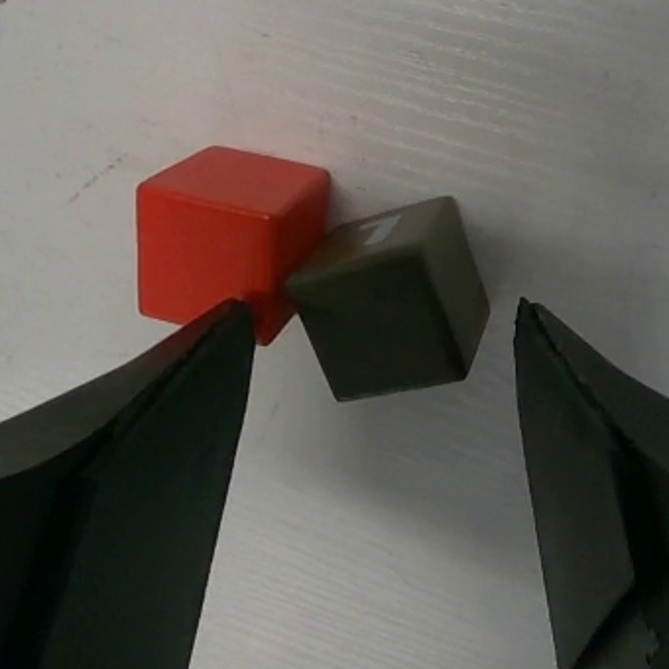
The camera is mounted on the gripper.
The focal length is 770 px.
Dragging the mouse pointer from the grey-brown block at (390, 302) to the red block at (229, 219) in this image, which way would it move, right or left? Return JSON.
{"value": "left"}
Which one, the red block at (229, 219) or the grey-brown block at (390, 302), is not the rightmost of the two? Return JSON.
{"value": "the red block"}
